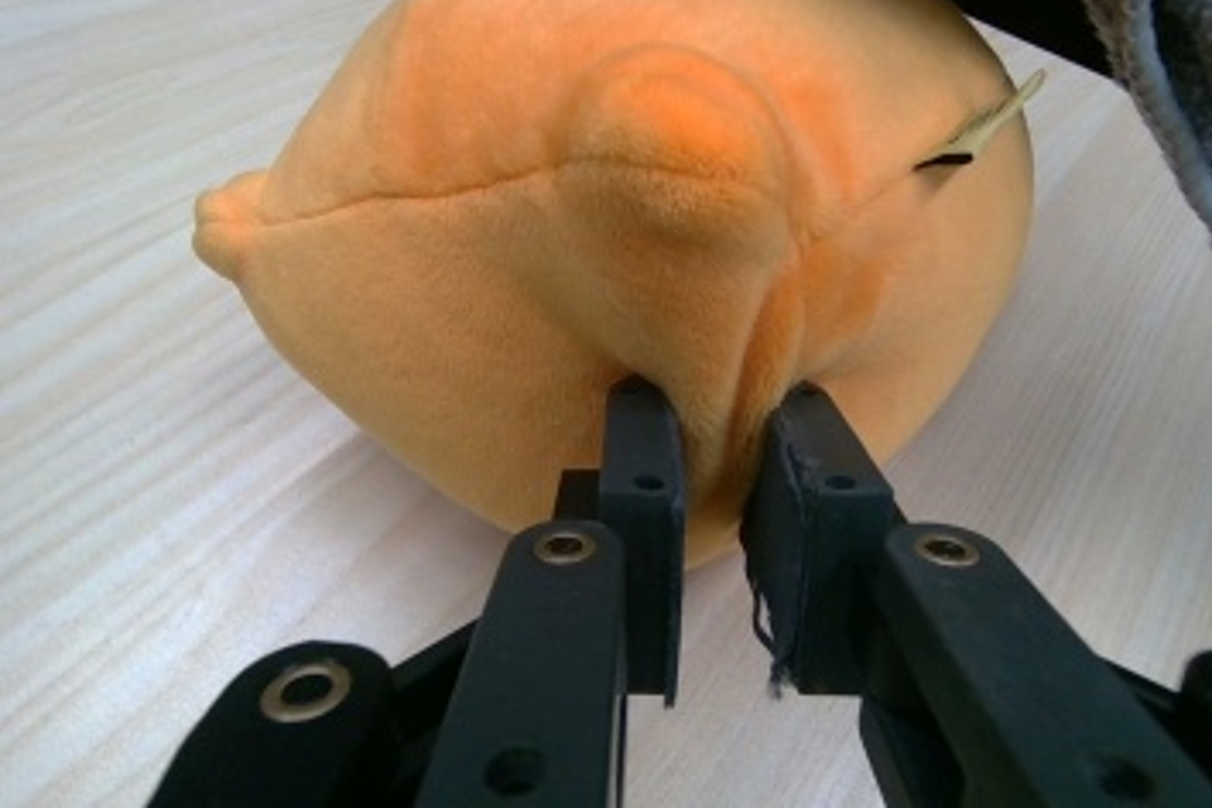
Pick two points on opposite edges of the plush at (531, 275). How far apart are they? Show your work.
Physical size ≈ 13.7 cm
Opposite edges: (224, 275), (1011, 275)
Size in pixels = 1011 - 224 = 787 px
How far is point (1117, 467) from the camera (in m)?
0.192
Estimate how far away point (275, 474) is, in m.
0.162
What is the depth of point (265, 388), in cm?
17.5
